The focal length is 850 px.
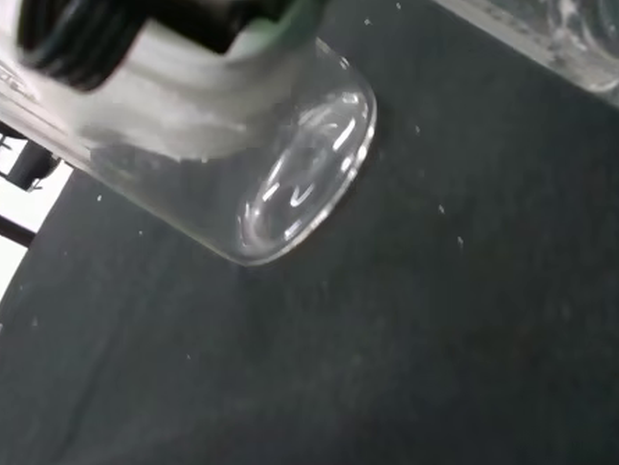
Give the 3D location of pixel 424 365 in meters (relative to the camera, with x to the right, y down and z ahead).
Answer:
(0.020, 0.023, 0.146)

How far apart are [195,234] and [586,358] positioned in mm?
126

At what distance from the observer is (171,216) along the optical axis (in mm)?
217

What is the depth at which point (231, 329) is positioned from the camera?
22.1cm

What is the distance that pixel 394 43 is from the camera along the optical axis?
23.8 cm

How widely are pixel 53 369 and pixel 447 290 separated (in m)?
0.226

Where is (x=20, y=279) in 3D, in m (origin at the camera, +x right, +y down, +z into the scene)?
(-0.169, 0.027, 0.508)

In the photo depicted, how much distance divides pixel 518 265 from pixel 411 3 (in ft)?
0.413

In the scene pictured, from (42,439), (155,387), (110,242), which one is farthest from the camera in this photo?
(110,242)

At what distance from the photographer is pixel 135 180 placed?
8.19 inches

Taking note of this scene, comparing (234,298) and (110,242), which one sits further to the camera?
(110,242)

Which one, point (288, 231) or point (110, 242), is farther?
point (110, 242)

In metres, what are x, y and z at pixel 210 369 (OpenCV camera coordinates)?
(-0.025, 0.035, 0.217)

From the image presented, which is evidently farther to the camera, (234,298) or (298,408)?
(234,298)

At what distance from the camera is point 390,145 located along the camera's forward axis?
20.4cm

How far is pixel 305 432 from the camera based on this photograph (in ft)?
0.543

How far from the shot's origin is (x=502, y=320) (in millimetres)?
136

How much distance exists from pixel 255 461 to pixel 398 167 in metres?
0.072

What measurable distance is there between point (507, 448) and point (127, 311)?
0.666 feet

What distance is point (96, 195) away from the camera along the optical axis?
0.463m

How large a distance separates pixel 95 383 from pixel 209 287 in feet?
0.210

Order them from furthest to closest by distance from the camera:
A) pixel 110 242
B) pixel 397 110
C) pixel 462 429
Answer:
pixel 110 242 → pixel 397 110 → pixel 462 429

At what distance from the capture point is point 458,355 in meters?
0.141
